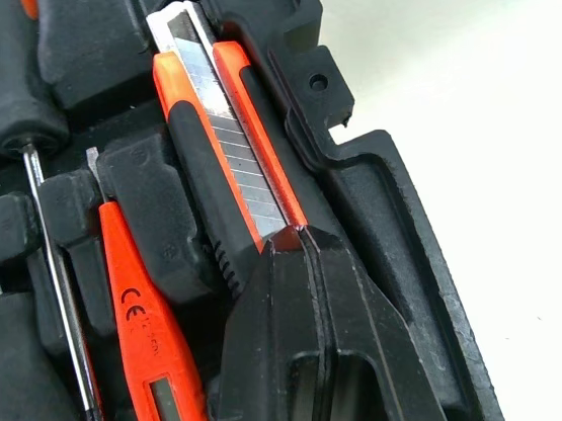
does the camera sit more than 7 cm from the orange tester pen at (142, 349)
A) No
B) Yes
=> B) Yes
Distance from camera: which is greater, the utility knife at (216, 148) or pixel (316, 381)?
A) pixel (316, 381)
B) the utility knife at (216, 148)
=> B) the utility knife at (216, 148)
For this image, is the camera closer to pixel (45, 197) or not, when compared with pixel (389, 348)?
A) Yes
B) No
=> B) No
